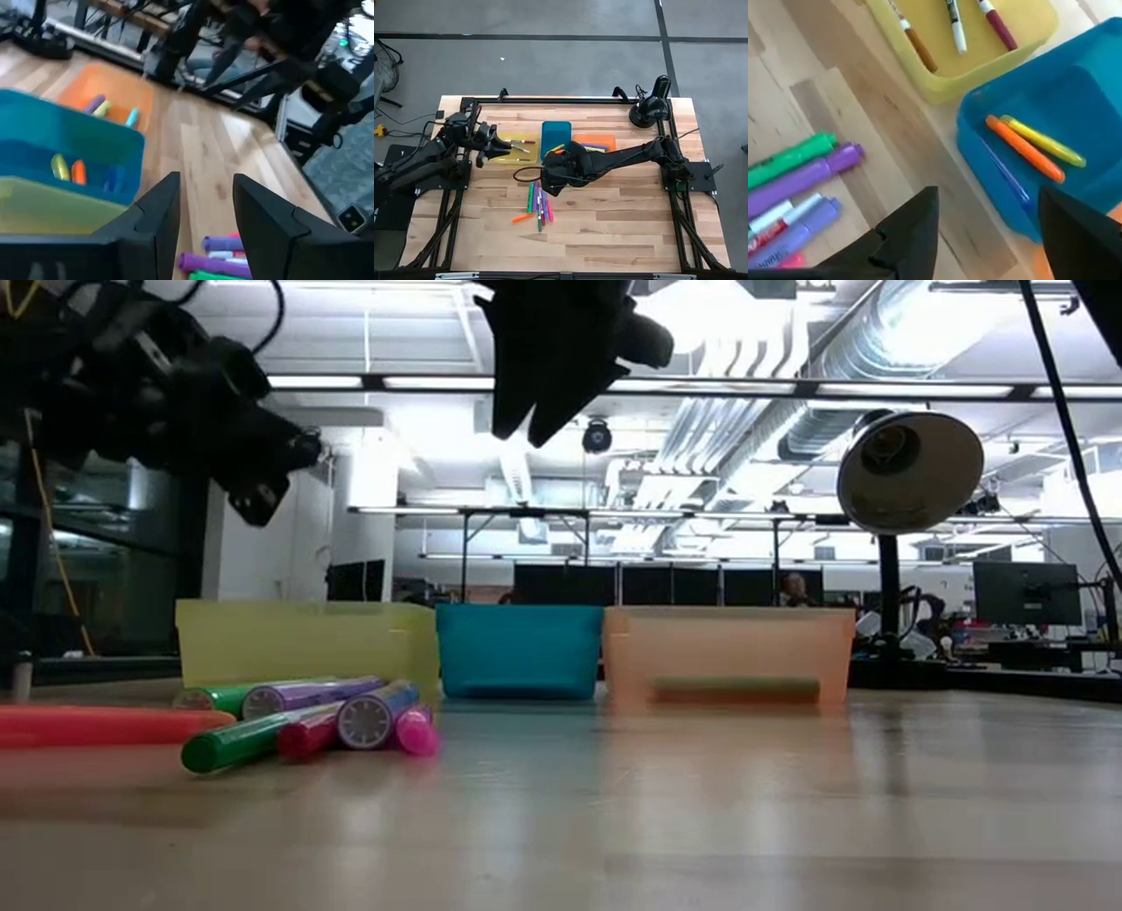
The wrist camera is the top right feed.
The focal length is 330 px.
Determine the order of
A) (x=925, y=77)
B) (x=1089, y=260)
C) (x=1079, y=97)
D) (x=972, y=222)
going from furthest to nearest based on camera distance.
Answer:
(x=1079, y=97)
(x=972, y=222)
(x=925, y=77)
(x=1089, y=260)

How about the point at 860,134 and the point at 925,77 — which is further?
the point at 860,134

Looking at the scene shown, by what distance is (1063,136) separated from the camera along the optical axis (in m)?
0.31

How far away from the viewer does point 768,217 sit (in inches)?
9.94

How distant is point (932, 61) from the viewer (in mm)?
307

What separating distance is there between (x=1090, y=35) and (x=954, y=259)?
0.738 feet

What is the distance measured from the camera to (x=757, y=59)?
0.955 ft

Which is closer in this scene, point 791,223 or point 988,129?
point 791,223

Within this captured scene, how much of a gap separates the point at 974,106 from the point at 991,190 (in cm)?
7.1

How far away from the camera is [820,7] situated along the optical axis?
0.31 m

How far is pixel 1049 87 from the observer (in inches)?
12.59

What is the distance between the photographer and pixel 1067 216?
7.8 centimetres

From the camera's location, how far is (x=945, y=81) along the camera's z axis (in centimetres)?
23.4

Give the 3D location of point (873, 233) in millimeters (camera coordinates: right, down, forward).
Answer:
(-13, 21, 73)

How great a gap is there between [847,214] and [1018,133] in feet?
0.53

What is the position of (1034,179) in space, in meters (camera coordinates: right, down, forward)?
(0.091, 0.036, 0.292)

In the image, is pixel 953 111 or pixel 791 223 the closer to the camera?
pixel 791 223

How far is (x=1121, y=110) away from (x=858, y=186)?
26.6cm

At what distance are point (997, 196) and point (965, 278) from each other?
0.07 meters

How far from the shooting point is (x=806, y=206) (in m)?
0.26

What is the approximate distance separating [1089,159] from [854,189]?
218mm

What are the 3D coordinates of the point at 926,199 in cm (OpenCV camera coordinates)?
(-0.2, 1.7, 9.3)

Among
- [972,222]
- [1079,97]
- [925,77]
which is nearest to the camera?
[925,77]
